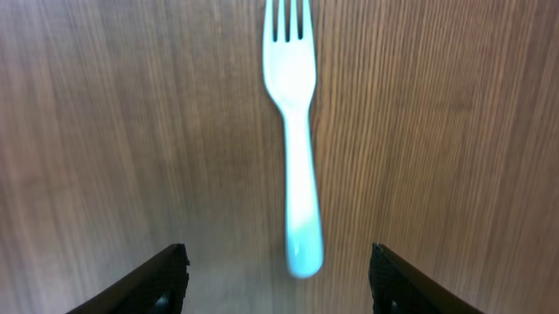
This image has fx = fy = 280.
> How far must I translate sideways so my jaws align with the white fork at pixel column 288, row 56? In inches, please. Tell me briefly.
0.2 inches right to line up with the white fork.
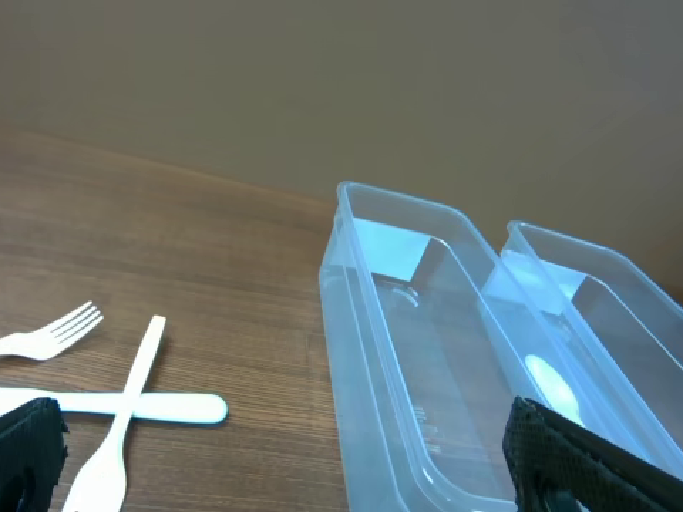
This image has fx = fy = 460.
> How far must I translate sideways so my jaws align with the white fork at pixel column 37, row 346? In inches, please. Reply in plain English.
6.4 inches left to line up with the white fork at pixel column 37, row 346.
